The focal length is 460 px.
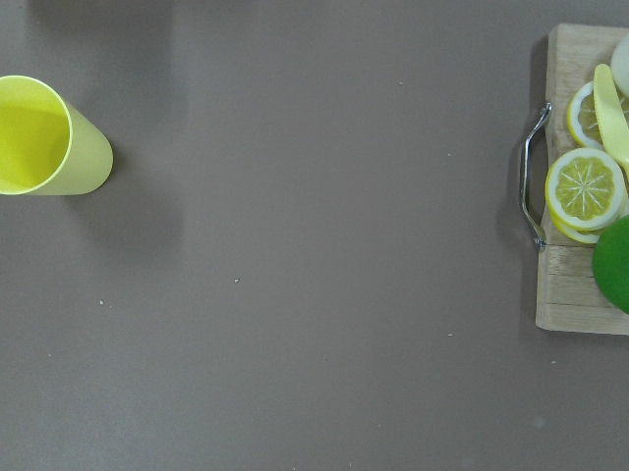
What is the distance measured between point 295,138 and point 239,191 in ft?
0.204

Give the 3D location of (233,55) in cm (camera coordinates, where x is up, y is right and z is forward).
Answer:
(14.9, -6.6, 37.1)

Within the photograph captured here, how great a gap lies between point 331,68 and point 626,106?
0.750 feet

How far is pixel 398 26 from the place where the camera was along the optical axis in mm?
371

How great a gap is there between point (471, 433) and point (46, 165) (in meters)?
0.395

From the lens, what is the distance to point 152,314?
36.4 centimetres

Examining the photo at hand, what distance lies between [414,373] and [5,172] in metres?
0.336

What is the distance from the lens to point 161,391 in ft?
1.187

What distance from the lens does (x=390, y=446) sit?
35.9cm

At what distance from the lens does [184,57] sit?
1.218ft

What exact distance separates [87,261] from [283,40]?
0.238 meters

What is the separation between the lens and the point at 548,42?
0.364 metres

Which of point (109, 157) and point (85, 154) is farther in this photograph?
point (109, 157)

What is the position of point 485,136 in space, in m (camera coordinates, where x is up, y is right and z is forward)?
(0.082, 0.136, 0.367)

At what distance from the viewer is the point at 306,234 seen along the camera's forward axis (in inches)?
14.38

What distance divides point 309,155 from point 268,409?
20.5 cm

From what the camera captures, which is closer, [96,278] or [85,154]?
[85,154]

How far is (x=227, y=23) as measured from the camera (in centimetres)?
37.2

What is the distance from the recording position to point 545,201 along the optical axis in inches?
14.32

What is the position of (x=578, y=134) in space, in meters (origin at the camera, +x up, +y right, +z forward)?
(0.079, 0.200, 0.346)
